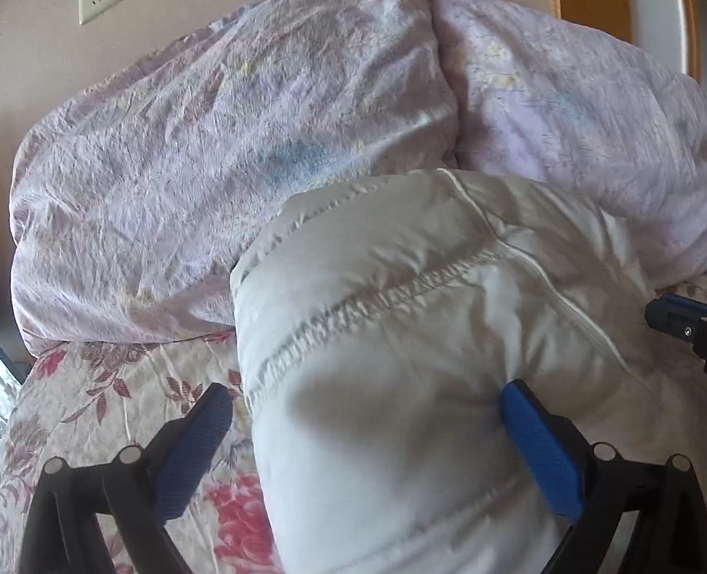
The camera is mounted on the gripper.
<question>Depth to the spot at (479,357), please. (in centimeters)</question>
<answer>10.3 centimeters or so.</answer>
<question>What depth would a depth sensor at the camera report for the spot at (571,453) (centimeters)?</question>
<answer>Roughly 6.0 centimeters.</answer>
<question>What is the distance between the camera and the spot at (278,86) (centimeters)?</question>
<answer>23.0 centimeters from the camera.</answer>
